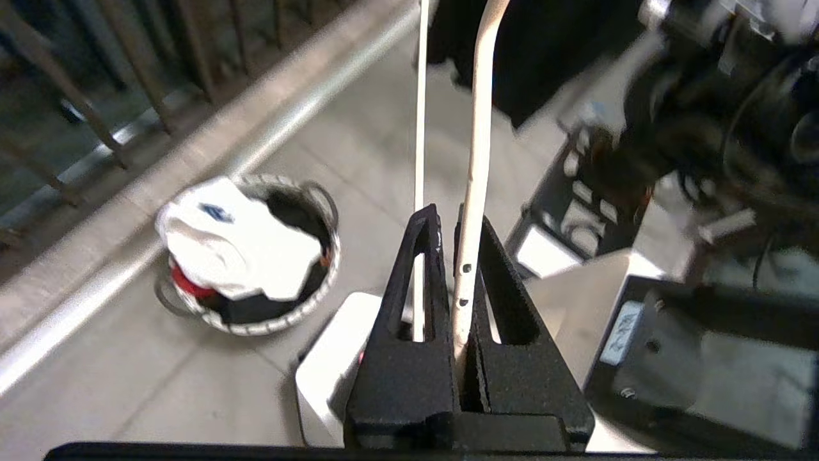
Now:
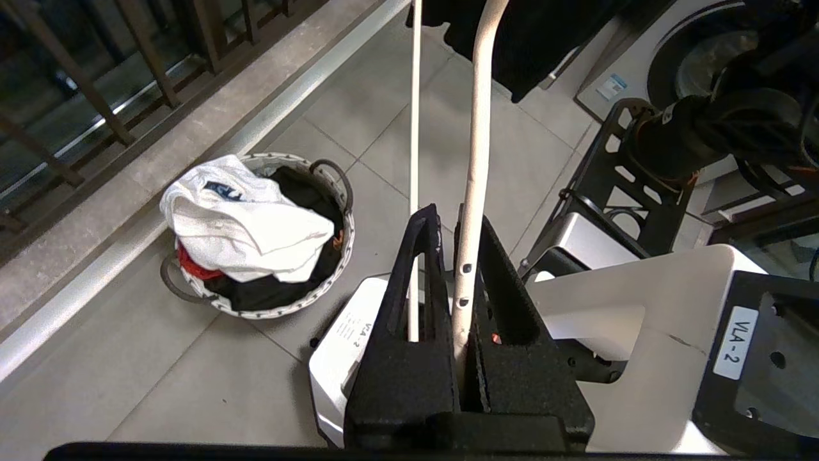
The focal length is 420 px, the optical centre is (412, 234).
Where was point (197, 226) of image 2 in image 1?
[191, 245]
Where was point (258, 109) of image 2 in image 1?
[252, 134]
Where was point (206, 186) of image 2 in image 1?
[200, 207]
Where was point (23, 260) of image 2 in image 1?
[26, 276]
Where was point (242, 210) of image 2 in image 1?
[233, 230]
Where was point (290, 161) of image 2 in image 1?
[281, 183]
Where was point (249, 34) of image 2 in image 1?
[243, 64]
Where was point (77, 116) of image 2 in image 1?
[80, 141]
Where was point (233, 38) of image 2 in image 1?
[228, 67]
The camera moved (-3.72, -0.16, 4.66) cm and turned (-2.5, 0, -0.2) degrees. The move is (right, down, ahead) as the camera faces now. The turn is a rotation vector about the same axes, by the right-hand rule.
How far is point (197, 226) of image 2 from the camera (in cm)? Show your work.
Same point in image 1: (191, 245)
Lens distortion: small
With the camera's turn undone = (191, 245) rotated by (2.5, 0, 0.2) degrees = (191, 226)
Parallax in x = 191 − 197 = -6 px, too small to triangulate
Estimated depth ≈ 79.9 cm
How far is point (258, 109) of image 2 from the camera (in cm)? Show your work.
Same point in image 1: (252, 134)
Lens distortion: small
With the camera's turn undone = (252, 134) rotated by (2.5, 0, 0.2) degrees = (251, 114)
Parallax in x = 251 − 258 = -7 px, too small to triangulate
Estimated depth ≈ 103.3 cm
